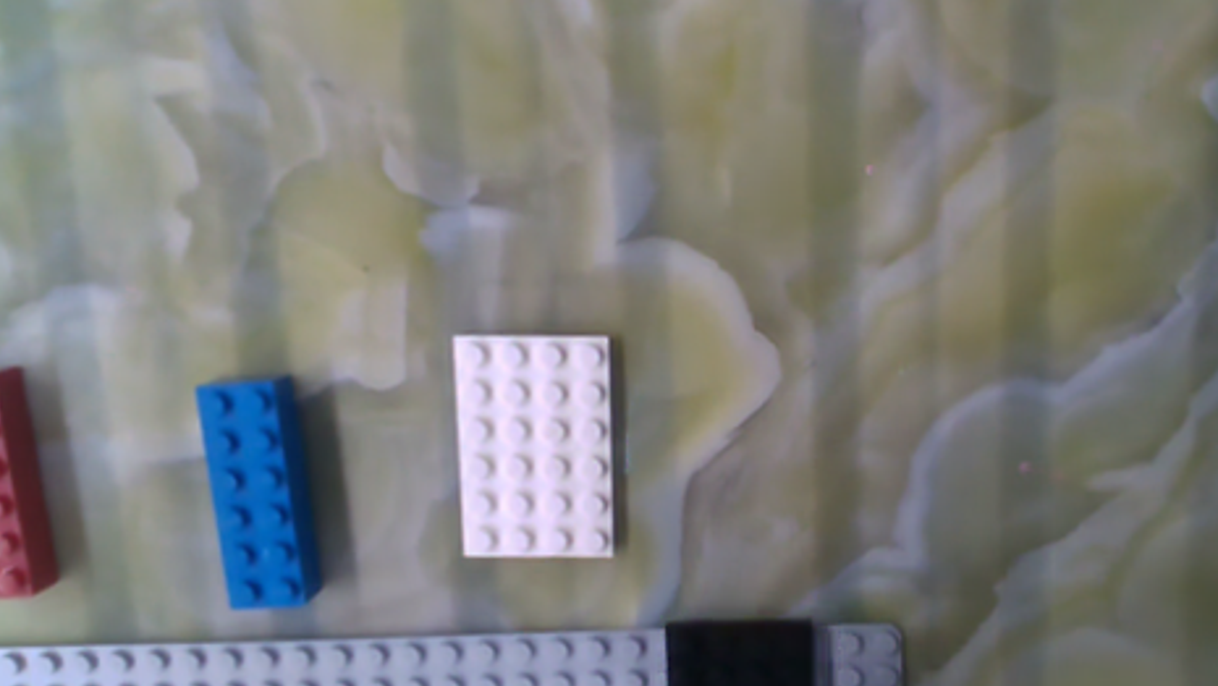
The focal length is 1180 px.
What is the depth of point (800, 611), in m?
0.259
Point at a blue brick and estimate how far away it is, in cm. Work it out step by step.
Position in the image: (250, 415)
Opposite edges: (243, 381), (279, 606)
Size in the image = sqrt((279 - 243)^2 + (606 - 381)^2) = 228 px
Physical size ≈ 4.7 cm
Depth = focal length * physical size / size in the image = 1180 * 4.7 / 228 = 24.3 cm
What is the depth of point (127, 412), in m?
0.250
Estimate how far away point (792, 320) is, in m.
0.246
